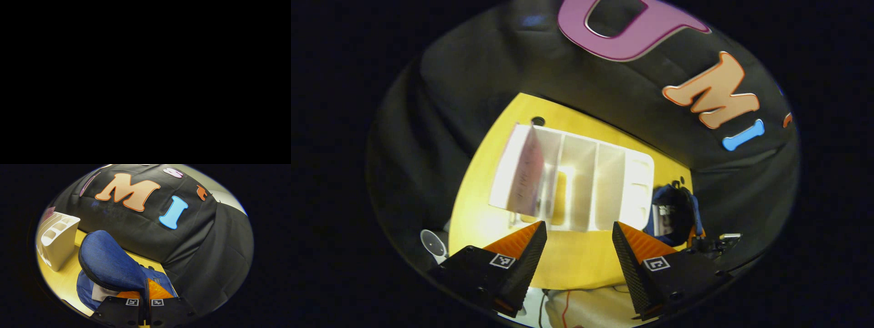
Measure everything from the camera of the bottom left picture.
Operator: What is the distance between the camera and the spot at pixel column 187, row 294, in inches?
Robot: 21.9 in
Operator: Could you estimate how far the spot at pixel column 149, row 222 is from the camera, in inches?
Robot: 18.5 in
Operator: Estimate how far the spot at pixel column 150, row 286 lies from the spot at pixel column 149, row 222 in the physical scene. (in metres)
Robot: 0.455 m
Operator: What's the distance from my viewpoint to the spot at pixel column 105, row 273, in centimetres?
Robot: 7.7 cm
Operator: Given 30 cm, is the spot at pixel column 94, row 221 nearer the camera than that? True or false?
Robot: false
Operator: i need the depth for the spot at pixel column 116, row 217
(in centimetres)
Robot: 41.7 cm
